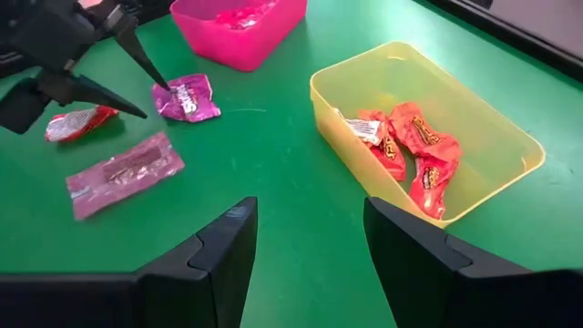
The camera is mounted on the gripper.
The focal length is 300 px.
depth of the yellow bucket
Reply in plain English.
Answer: Roughly 0.329 m.
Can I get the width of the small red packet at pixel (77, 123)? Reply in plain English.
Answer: The small red packet at pixel (77, 123): about 0.029 m.
